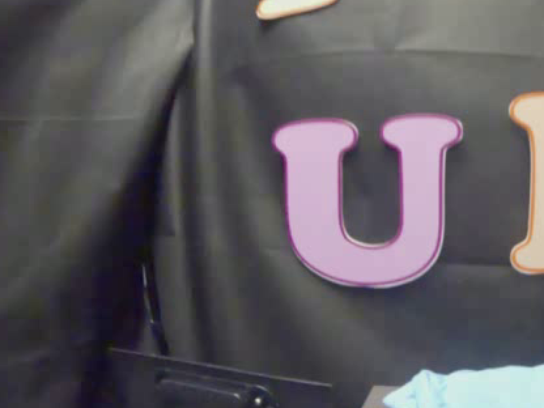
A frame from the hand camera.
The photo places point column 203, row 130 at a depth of 29 inches.
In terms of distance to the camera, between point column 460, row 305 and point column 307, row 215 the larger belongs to point column 307, row 215.
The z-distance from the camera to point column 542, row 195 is 19 inches.
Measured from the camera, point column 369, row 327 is 24 inches away.
